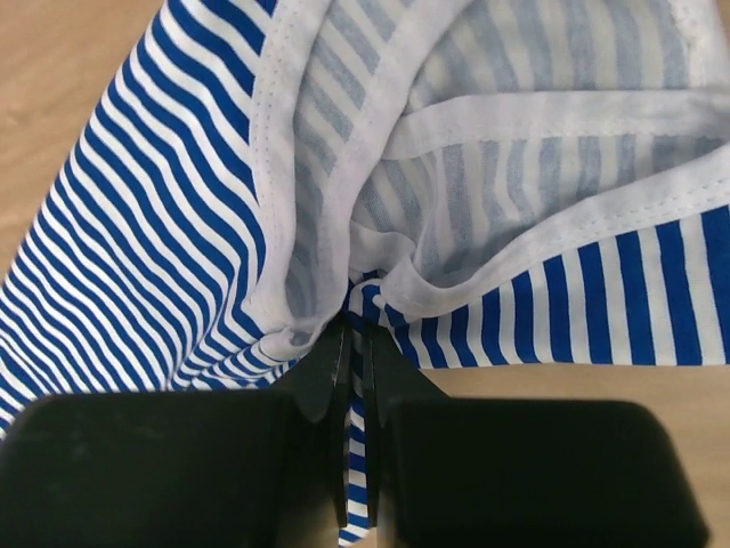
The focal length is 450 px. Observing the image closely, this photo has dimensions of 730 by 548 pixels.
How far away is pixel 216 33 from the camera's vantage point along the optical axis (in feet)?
0.422

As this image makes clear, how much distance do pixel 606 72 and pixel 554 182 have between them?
0.030 meters

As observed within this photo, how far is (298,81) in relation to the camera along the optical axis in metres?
0.126

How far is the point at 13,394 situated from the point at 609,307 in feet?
0.936

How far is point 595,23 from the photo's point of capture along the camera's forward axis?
0.109 m

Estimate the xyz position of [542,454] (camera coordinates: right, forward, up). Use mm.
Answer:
(13, 32, -13)

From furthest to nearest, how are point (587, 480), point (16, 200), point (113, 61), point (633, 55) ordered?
point (16, 200), point (113, 61), point (633, 55), point (587, 480)

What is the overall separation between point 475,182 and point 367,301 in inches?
2.00

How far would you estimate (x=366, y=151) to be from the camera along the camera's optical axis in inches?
5.14

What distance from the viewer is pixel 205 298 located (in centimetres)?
16.8

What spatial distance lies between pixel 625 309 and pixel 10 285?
250 millimetres

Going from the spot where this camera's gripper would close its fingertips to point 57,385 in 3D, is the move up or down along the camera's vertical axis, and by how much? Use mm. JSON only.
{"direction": "down", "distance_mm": 39}

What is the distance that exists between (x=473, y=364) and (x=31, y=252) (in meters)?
0.191

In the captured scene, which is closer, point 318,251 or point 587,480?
point 587,480

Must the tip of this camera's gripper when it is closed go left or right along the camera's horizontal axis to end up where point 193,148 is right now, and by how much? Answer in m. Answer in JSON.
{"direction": "left", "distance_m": 0.055}

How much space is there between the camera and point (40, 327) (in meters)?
0.210

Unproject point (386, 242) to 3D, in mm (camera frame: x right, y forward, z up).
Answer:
(6, 144, 10)

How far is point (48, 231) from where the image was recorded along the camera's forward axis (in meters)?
0.184

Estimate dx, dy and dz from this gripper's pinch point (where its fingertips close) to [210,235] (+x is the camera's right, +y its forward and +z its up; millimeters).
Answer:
(-53, 9, 31)

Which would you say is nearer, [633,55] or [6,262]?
[633,55]

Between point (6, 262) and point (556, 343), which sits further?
point (6, 262)

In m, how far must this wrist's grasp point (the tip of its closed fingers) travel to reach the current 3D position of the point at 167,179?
0.084

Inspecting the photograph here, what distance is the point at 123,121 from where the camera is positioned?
0.151 meters

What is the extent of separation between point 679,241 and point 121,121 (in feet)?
0.575

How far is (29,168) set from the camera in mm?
182

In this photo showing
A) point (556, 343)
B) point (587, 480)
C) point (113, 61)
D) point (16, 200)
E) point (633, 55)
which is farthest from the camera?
point (16, 200)

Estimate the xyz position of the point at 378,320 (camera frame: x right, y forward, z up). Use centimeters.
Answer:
(0.4, 14.6, -1.5)
